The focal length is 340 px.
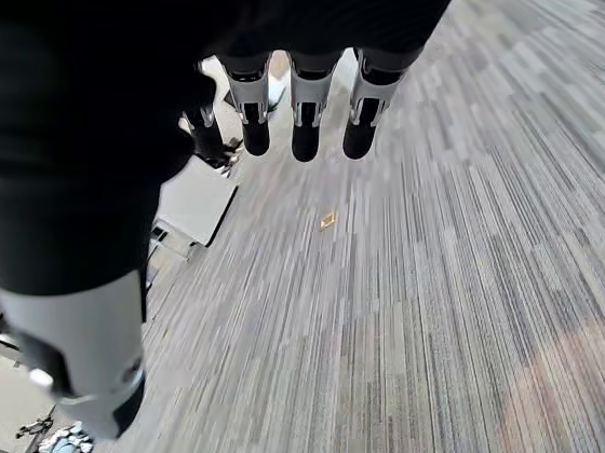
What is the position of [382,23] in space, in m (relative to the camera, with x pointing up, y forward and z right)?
(0.051, 0.088, 0.020)

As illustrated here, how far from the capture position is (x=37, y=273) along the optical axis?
5.8 centimetres

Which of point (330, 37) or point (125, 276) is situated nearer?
point (125, 276)

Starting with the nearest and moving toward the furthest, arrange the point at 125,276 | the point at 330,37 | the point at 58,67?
1. the point at 58,67
2. the point at 125,276
3. the point at 330,37

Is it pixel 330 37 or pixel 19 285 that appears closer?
pixel 19 285

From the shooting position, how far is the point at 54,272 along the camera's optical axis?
0.190ft

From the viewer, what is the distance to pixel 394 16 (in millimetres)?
88

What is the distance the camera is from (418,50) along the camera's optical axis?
0.388 feet

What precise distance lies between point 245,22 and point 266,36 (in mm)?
22

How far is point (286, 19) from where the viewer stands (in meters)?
0.08

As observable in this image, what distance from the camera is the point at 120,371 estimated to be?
74mm

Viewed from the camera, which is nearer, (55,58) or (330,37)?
(55,58)

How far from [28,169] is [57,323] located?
31mm

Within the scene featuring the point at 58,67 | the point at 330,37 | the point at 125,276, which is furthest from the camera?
the point at 330,37

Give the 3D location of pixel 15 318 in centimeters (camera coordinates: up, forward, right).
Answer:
(-1.8, 6.4, -5.7)

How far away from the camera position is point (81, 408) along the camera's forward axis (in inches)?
2.86

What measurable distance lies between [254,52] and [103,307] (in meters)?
0.07

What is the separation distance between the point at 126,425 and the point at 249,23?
0.339 ft

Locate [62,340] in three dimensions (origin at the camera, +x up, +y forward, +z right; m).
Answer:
(-0.022, 0.063, -0.047)

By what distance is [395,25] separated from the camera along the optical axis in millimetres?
91

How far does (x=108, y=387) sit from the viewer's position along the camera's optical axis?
0.241 feet
